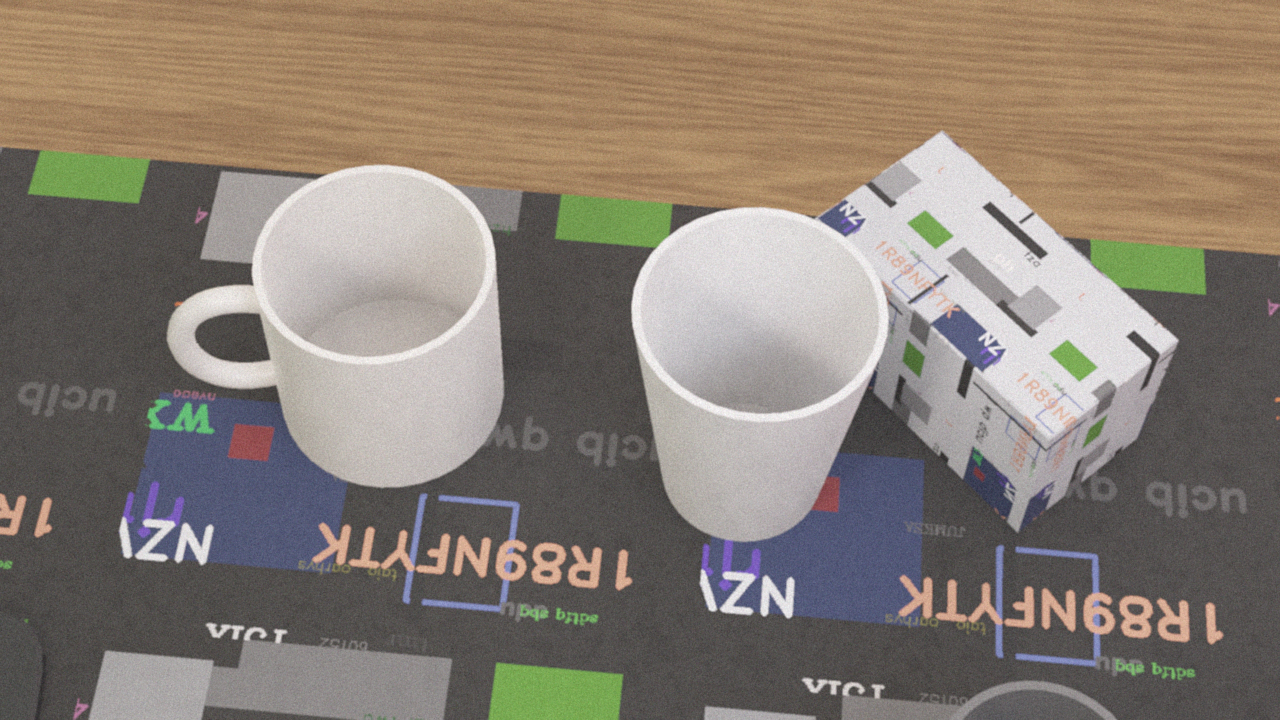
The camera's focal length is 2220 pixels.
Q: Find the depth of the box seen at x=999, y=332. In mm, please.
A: about 818 millimetres
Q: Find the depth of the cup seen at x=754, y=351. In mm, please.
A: about 855 millimetres
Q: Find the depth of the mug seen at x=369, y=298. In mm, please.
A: about 900 millimetres
